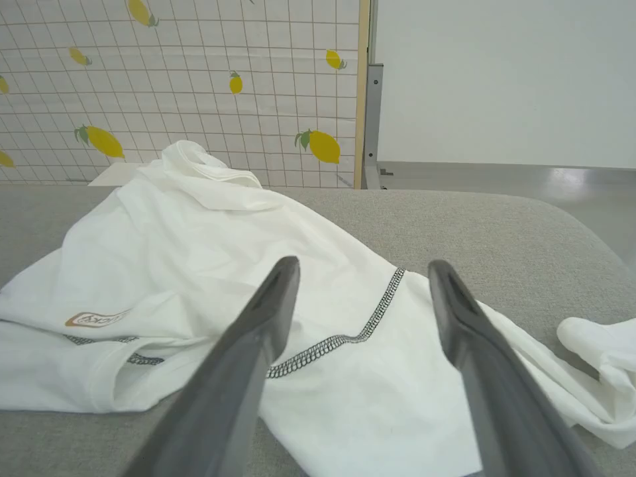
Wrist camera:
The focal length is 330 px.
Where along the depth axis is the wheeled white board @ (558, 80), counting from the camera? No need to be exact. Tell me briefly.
Close to 84 centimeters.

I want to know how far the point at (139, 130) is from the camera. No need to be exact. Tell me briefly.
Around 90 centimeters.

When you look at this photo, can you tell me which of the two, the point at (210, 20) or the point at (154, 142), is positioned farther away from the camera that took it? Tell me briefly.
The point at (154, 142), by depth.

